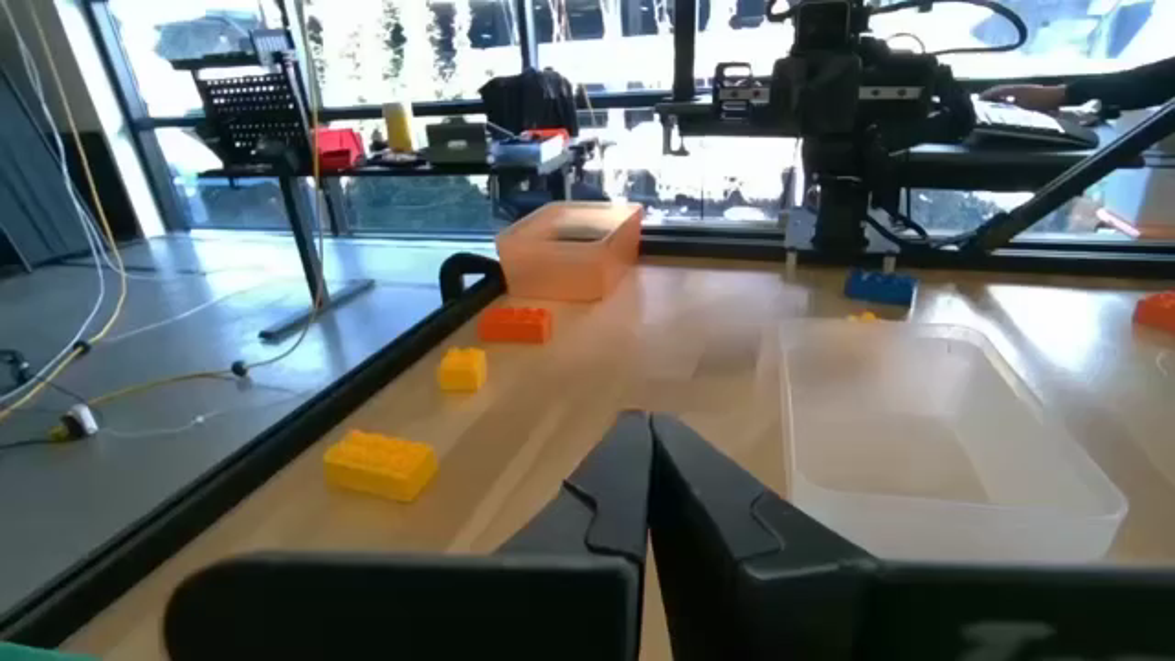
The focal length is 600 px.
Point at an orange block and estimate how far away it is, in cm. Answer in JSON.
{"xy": [507, 324], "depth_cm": 56.6}
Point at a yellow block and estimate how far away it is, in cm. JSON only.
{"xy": [377, 465], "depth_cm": 36.3}
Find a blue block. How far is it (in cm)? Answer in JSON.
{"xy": [878, 287], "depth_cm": 60.9}
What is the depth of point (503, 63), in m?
2.697
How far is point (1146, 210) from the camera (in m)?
1.240
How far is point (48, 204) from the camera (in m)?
3.272
